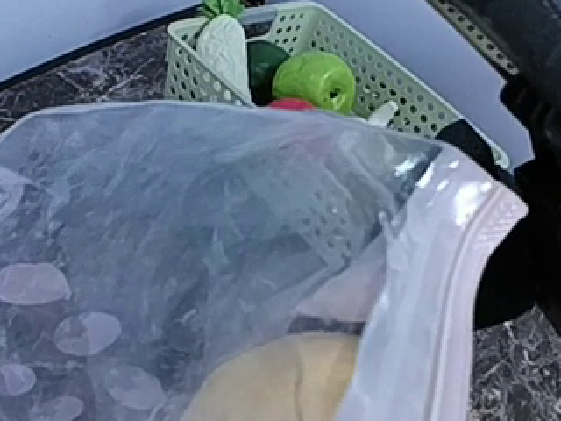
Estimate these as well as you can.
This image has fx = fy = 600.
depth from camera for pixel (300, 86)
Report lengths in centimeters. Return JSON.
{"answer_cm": 54.9}
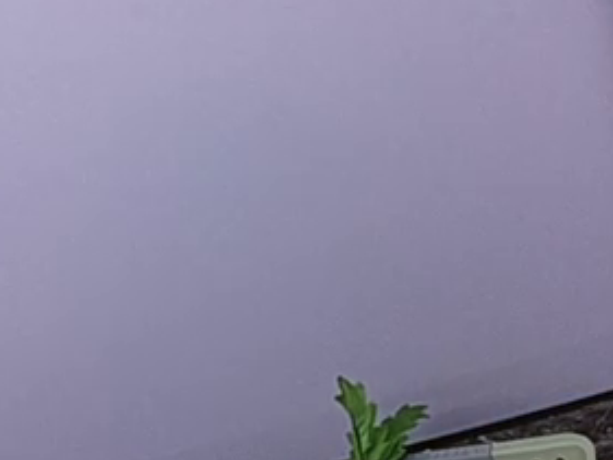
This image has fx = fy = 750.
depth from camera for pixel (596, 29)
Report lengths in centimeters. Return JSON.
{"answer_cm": 50.3}
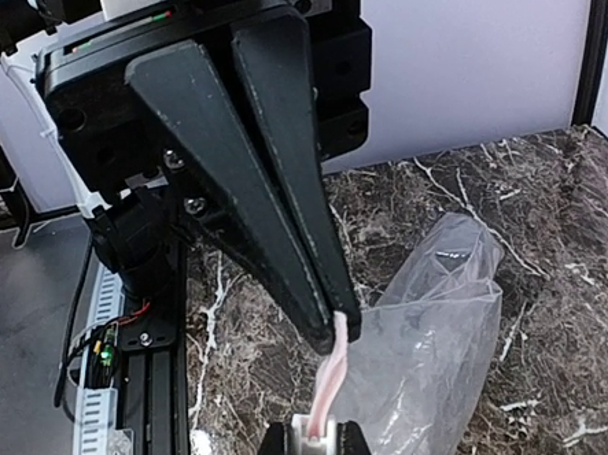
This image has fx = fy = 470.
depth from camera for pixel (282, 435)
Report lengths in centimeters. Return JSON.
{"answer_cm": 8.6}
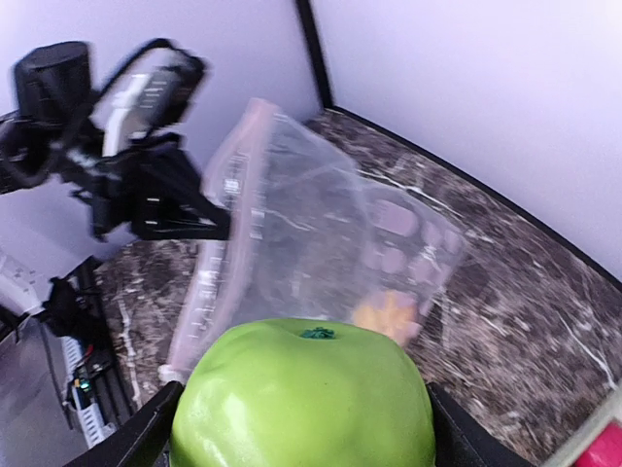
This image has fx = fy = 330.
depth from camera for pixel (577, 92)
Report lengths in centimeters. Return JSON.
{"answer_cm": 31.2}
